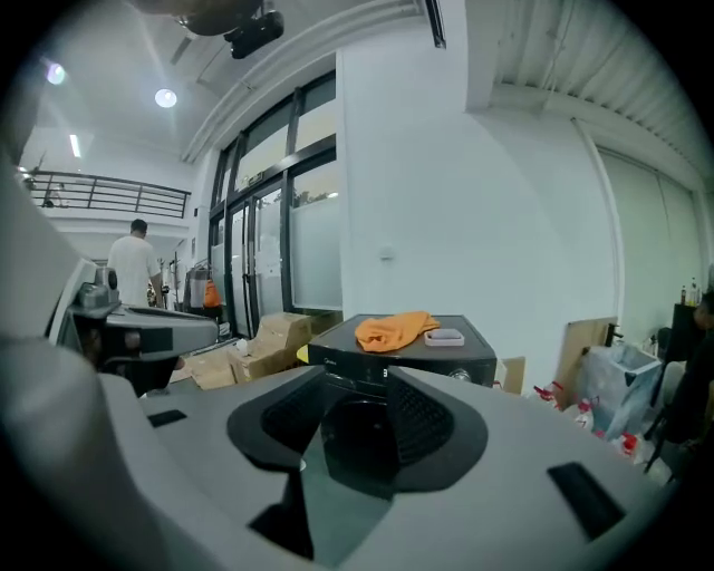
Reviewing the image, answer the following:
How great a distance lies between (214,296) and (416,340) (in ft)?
10.56

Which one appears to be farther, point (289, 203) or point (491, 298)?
point (289, 203)

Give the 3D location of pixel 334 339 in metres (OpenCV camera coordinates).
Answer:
(-0.079, 0.207, 0.612)

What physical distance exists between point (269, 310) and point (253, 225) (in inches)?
54.04

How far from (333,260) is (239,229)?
2100 mm

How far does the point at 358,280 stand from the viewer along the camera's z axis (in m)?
1.34

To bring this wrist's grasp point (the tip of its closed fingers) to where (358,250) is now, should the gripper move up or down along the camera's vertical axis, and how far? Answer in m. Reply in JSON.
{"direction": "up", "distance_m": 0.323}

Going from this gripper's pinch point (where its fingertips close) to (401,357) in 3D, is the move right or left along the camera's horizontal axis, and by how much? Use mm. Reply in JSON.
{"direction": "right", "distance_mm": 133}

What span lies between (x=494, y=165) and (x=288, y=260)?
2262 millimetres

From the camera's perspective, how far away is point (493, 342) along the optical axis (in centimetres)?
93.6

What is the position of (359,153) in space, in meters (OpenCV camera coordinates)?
(0.038, -1.139, 1.252)

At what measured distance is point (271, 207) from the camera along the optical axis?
2.20m

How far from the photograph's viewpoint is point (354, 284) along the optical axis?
53.26 inches

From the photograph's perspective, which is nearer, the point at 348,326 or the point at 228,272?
the point at 348,326

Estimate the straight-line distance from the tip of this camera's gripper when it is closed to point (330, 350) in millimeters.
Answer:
467

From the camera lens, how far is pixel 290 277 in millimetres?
2068

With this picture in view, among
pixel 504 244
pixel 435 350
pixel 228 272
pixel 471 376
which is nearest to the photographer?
pixel 471 376

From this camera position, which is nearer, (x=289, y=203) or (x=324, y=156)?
(x=324, y=156)

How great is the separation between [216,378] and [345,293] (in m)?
1.80

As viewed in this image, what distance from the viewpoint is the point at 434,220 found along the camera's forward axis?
106.7 cm

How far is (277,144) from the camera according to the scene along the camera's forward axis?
211.7 cm

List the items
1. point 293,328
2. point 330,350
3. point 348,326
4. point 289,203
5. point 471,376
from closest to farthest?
point 471,376 → point 330,350 → point 348,326 → point 293,328 → point 289,203

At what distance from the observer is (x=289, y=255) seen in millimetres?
2059

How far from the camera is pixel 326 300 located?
1.87m

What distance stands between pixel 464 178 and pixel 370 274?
988mm

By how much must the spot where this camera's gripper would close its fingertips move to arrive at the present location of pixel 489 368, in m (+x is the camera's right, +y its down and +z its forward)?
(0.363, 0.171, 0.246)

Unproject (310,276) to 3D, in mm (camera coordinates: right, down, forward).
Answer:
(-525, -98, 1945)
